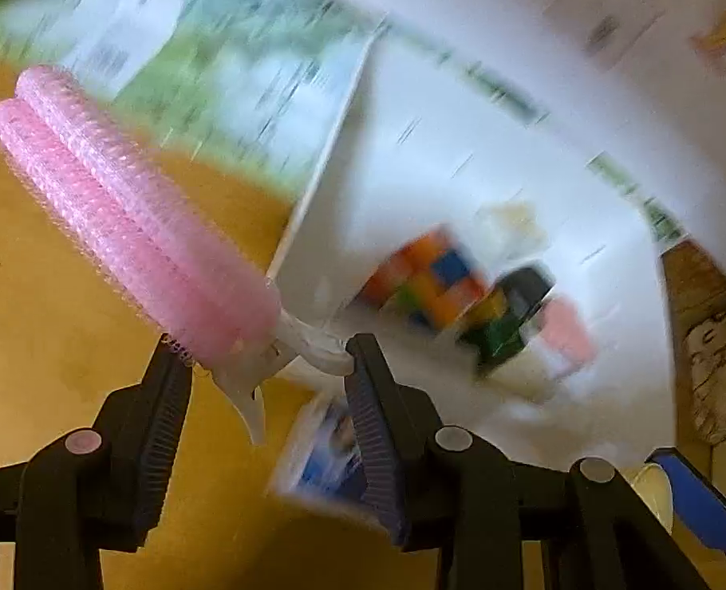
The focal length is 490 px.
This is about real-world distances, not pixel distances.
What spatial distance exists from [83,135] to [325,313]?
23.1cm

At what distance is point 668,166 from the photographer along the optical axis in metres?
0.38

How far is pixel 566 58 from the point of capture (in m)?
0.33

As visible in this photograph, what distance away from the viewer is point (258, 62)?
37.4 centimetres

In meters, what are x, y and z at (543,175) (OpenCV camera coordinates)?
(0.167, -0.101, 0.413)

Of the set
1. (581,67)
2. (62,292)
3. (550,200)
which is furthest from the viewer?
(550,200)

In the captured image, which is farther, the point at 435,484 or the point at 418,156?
the point at 418,156

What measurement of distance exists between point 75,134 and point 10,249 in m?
0.20

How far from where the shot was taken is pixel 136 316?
25.5 cm

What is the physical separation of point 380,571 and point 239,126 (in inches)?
12.80

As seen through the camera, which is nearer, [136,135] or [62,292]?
[62,292]

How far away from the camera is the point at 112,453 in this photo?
0.07 metres

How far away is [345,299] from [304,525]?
14.7cm

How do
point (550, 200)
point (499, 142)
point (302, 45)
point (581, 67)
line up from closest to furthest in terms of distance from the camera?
point (581, 67)
point (302, 45)
point (499, 142)
point (550, 200)

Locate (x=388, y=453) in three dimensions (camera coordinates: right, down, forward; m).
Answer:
(0.005, 0.028, 0.085)

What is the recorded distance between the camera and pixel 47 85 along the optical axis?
8.5 cm

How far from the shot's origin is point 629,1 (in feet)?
0.90

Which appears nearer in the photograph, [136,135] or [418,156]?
[136,135]

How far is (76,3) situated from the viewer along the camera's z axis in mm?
320

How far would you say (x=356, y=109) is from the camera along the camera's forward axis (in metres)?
0.39

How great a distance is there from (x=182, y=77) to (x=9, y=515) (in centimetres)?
36.2

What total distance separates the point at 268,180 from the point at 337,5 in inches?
5.73

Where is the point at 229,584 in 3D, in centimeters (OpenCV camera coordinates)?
(-6.1, 15.7, 22.1)
